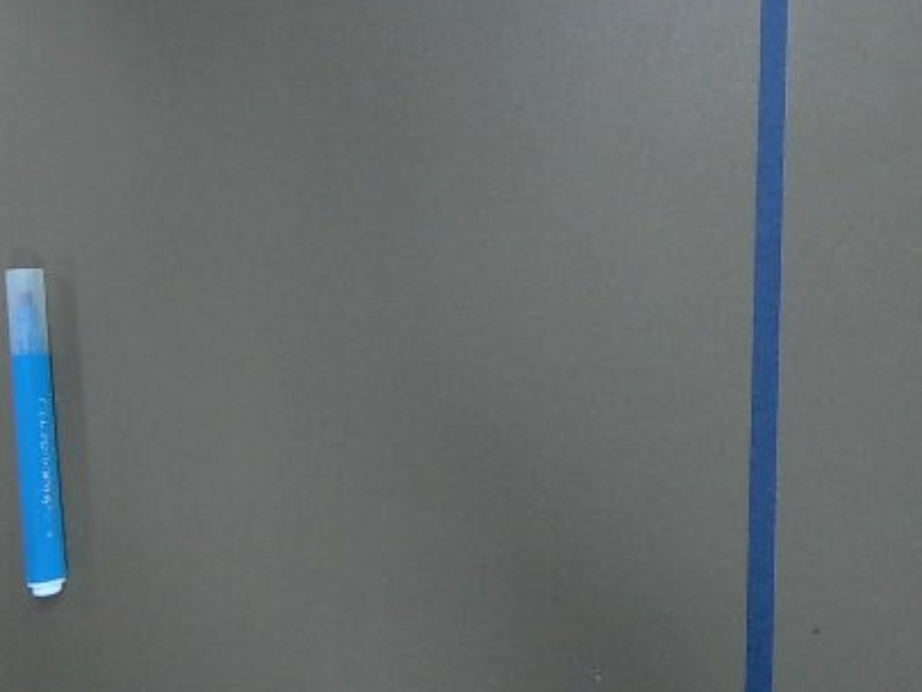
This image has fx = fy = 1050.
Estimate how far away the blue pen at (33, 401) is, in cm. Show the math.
Real size: about 13.3 cm
Edge pixels: (24, 268), (48, 595)
Apparent size = sqrt((48 - 24)^2 + (595 - 268)^2) = 328 px
Distance from the camera = focal length * real size / apparent size = 1050 * 13.3 / 328 = 42.6 cm
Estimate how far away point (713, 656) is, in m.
0.405
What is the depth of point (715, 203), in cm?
41.3
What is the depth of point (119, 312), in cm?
43.8
